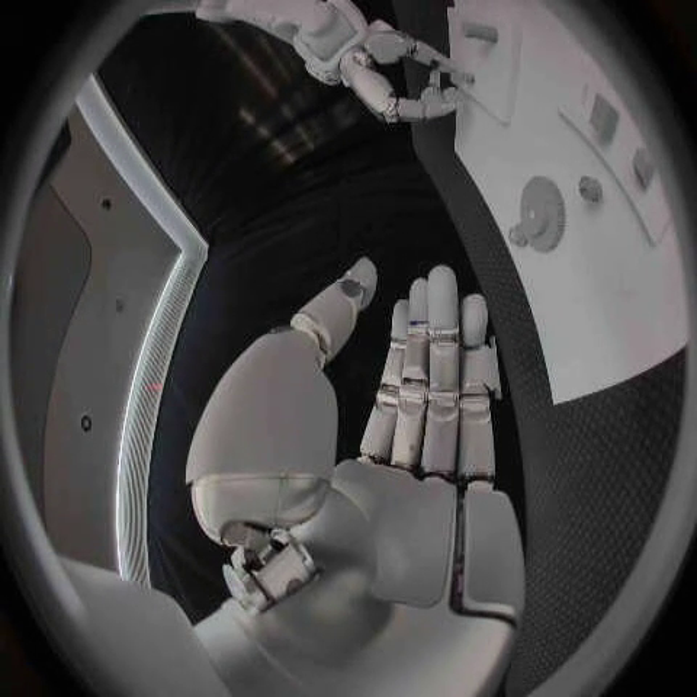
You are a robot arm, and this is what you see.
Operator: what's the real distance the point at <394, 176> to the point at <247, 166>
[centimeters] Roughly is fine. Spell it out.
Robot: one hundred one centimetres
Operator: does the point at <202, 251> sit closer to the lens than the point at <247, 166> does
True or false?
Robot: false
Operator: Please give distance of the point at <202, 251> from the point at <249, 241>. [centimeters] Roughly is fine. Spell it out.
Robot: sixty-four centimetres
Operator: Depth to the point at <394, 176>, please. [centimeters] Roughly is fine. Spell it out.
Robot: ninety-seven centimetres
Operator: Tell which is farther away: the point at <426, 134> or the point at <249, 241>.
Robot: the point at <249, 241>
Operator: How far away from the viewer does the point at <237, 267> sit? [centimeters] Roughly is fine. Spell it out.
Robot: one hundred twenty centimetres
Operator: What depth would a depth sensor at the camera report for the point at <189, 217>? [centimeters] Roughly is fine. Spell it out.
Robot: one hundred twenty centimetres
